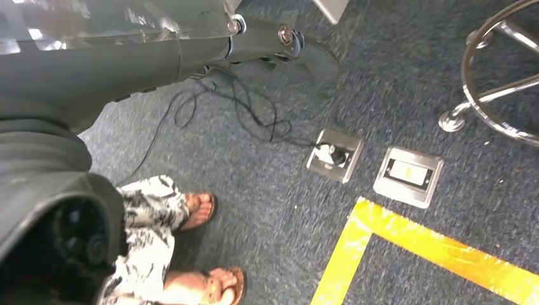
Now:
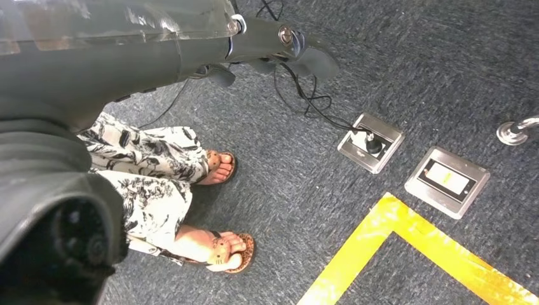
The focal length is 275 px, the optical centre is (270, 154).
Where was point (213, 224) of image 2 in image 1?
[203, 267]
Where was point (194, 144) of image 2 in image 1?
[173, 191]
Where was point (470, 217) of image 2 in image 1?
[436, 203]
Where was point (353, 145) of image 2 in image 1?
[320, 160]
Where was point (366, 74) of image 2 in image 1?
[318, 93]
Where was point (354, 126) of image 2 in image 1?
[317, 142]
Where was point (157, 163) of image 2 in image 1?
[135, 215]
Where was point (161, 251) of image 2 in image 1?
[151, 303]
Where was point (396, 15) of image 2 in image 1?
[333, 39]
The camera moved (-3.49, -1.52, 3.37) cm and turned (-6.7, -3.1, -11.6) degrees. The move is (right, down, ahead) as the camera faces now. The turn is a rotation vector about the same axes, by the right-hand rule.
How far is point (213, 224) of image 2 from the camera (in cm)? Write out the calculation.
Match in image 1: (203, 267)
Lens distortion: small
Corrected for the turn = (203, 267) rotated by (6.7, 3.1, 11.6) degrees = (204, 217)
Parallax in x = 204 − 213 = -9 px, too small to triangulate
Estimated depth ≈ 81.5 cm
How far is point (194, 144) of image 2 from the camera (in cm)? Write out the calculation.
Match in image 1: (173, 191)
Lens distortion: small
Corrected for the turn = (173, 191) rotated by (6.7, 3.1, 11.6) degrees = (188, 140)
Parallax in x = 188 − 194 = -6 px, too small to triangulate
Estimated depth ≈ 93.5 cm
